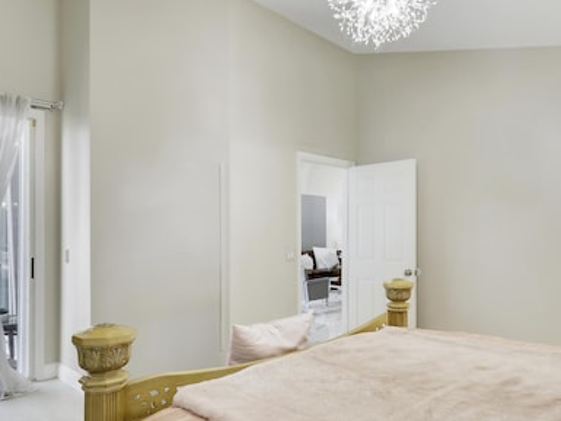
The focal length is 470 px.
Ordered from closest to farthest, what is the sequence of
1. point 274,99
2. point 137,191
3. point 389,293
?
point 389,293, point 137,191, point 274,99

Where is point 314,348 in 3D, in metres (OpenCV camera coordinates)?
(0.15, 0.62, 2.04)

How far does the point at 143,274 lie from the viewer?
3.54 meters

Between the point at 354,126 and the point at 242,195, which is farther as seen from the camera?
the point at 354,126

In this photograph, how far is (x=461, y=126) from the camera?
4.32 m

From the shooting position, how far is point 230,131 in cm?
389

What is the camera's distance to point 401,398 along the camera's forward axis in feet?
4.94

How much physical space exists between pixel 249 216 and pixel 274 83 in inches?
49.5

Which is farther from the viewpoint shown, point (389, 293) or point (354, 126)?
point (354, 126)

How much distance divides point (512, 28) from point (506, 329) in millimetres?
2521

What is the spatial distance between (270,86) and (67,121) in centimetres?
172

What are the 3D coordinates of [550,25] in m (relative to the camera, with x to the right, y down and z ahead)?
(2.04, -1.39, 3.50)

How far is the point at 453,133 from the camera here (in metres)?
4.36

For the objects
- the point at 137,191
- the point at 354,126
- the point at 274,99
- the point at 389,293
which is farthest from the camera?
the point at 354,126

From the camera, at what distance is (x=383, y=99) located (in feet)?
16.0

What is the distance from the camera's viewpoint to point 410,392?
1.56 meters

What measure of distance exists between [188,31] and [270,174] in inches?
53.0

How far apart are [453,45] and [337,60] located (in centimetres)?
119

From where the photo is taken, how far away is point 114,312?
3415 millimetres

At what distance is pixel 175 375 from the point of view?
5.35 ft

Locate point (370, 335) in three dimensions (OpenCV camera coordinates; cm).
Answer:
(45, 62, 228)

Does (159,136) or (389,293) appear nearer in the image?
(389,293)

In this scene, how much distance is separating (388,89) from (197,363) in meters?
3.26
